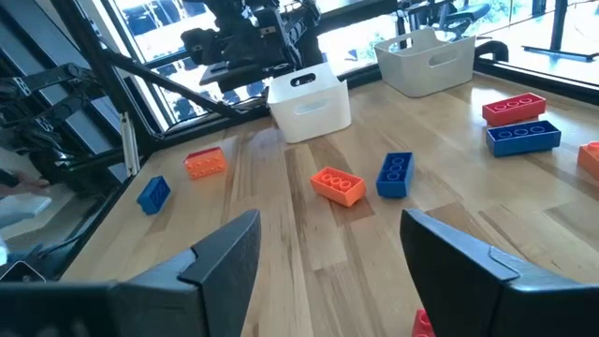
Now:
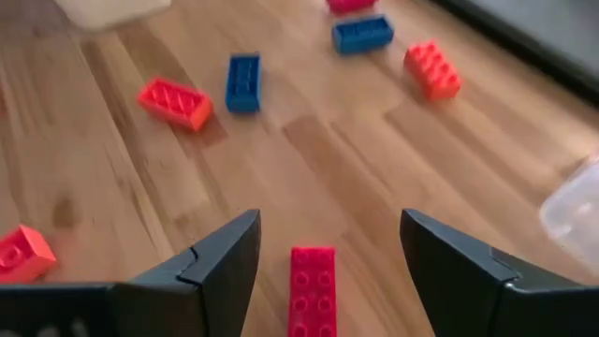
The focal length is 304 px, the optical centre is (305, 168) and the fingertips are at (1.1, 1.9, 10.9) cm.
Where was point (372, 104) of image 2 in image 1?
[533, 199]
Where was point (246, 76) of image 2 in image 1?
[398, 167]
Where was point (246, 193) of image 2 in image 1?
[380, 259]
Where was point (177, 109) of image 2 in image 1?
[337, 187]
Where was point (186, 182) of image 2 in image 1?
[332, 243]
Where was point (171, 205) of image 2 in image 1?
[315, 259]
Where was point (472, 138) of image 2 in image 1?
out of view
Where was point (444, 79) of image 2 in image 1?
out of view
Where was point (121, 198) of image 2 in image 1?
[280, 248]
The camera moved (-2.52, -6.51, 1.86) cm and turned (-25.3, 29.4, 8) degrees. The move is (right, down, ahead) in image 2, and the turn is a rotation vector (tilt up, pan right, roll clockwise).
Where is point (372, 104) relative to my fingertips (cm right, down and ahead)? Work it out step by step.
Same point in image 1: (533, 199)
Lens distortion: small
With the camera's turn undone = (533, 199) rotated by (25.3, -29.4, -8) degrees = (344, 47)
Shift in y = 47 - 104 = -57 px
Pixels from centre = 47 - 168 = -121 px
Depth = (focal length * move down - pixels from centre * move ahead) / shift = (304 * (-6.51) - (-121) * 1.86) / (-57) = (-1979.04 - (-225.06)) / (-57) = -1753.98 / (-57) = 30.8 cm
Right of the camera = (x - centre x) * depth / focal length = (372 - 305) * 30.8 / 304 = 6.8 cm
Down from the camera = (y - centre y) * depth / focal length = (104 - 168) * 30.8 / 304 = -6.5 cm
Offset = (right, down, depth) - fingertips = (6.8, -6.5, 30.8) - (1.1, 1.9, 10.9) = (5.7, -8.4, 19.9) cm
If I closed now, would that point be between the fingertips? no
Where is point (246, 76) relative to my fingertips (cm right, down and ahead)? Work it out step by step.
Same point in image 1: (398, 167)
Lens distortion: small
With the camera's turn undone = (398, 167) rotated by (25.3, -29.4, -8) degrees = (226, 19)
Shift in y = 19 - 76 = -57 px
Pixels from centre = 19 - 168 = -149 px
Depth = (focal length * move down - pixels from centre * move ahead) / shift = (304 * (-6.51) - (-149) * 1.86) / (-57) = (-1979.04 - (-277.14)) / (-57) = -1701.9 / (-57) = 29.9 cm
Right of the camera = (x - centre x) * depth / focal length = (246 - 305) * 29.9 / 304 = -5.8 cm
Down from the camera = (y - centre y) * depth / focal length = (76 - 168) * 29.9 / 304 = -9.0 cm
Offset = (right, down, depth) - fingertips = (-5.8, -9.0, 29.9) - (1.1, 1.9, 10.9) = (-6.9, -10.9, 19.0) cm
If I closed now, would that point be between the fingertips? no
